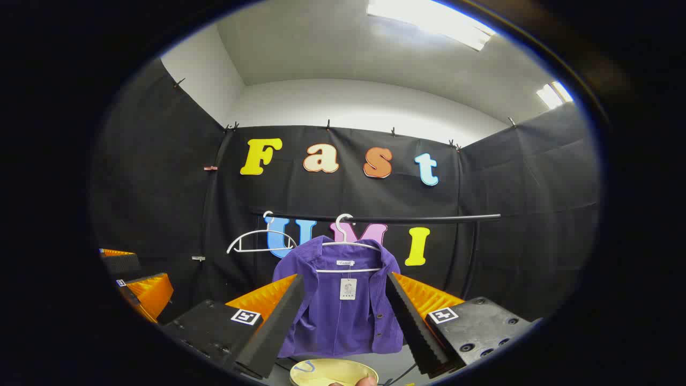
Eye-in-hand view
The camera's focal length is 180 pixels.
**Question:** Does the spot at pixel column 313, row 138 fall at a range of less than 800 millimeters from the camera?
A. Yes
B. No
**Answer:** B

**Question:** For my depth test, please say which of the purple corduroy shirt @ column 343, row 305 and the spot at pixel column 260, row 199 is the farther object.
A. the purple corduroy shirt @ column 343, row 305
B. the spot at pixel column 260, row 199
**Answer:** B

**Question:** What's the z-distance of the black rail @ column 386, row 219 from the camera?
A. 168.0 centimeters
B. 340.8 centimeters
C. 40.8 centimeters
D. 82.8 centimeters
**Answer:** C

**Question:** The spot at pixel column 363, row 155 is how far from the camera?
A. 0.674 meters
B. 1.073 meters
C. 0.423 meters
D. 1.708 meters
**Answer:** B

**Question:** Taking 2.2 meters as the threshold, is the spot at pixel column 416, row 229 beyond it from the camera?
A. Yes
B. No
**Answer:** B

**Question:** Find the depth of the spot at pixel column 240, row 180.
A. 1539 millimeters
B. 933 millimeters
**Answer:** B

